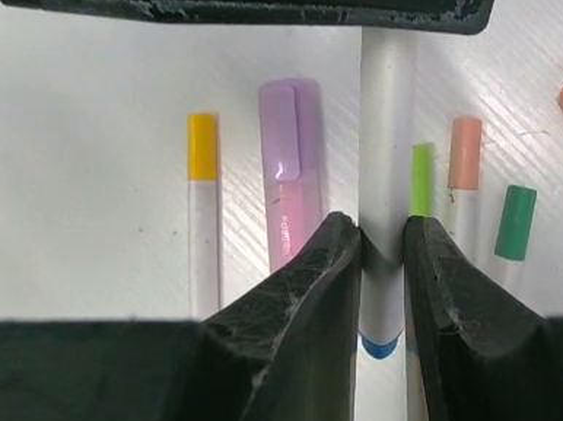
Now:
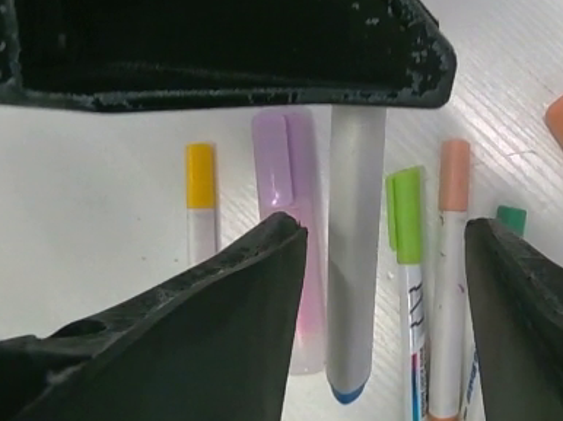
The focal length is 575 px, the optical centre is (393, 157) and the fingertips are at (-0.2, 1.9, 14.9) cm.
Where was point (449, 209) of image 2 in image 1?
[460, 187]
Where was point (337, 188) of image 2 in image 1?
[367, 142]
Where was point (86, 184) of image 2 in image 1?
[82, 151]
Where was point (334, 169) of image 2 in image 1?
[365, 120]
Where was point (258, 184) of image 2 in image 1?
[264, 156]
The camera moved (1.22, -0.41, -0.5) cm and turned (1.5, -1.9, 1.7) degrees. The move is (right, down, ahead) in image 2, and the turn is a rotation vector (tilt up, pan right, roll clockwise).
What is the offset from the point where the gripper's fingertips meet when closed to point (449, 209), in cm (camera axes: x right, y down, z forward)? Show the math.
Same point in image 1: (460, 187)
Lens distortion: small
With the camera's turn undone = (460, 187) rotated by (-1.5, 1.9, -1.7) degrees = (481, 200)
Disparity in x = 481 - 449 = 32 px
Pixels from centre = 481 - 393 = 88 px
Depth = (focal length × move right - pixels from centre × move ahead) / disparity = (575 × 1.22 - 88 × (-0.5)) / 32 = (701.5 - (-44)) / 32 = 745.5 / 32 = 23.3 cm
Right of the camera = (x - centre x) × depth / focal length = (449 - 393) × 23.3 / 575 = 2.3 cm
Down from the camera = (y - centre y) × depth / focal length = (209 - 157) × 23.3 / 575 = 2.1 cm
From the fingertips = (right, down, depth) - fingertips = (2.3, 2.1, 23.3) - (-0.2, 1.9, 14.9) = (2.5, 0.2, 8.4) cm
If I closed now, would that point be between the fingertips? no
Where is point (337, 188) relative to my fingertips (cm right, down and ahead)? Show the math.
Same point in image 1: (367, 142)
Lens distortion: small
With the camera's turn undone = (367, 142) rotated by (-1.5, 1.9, -1.7) degrees = (386, 158)
Disparity in x = 386 - 337 = 49 px
Pixels from centre = 386 - 393 = -7 px
Depth = (focal length × move right - pixels from centre × move ahead) / disparity = (575 × 1.22 - (-7) × (-0.5)) / 49 = (701.5 - 3.5) / 49 = 698 / 49 = 14.2 cm
Right of the camera = (x - centre x) × depth / focal length = (337 - 393) × 14.2 / 575 = -1.4 cm
Down from the camera = (y - centre y) × depth / focal length = (188 - 157) × 14.2 / 575 = 0.8 cm
From the fingertips = (right, down, depth) - fingertips = (-1.4, 0.8, 14.2) - (-0.2, 1.9, 14.9) = (-1.2, -1.1, -0.7) cm
If I closed now, would that point be between the fingertips? maybe
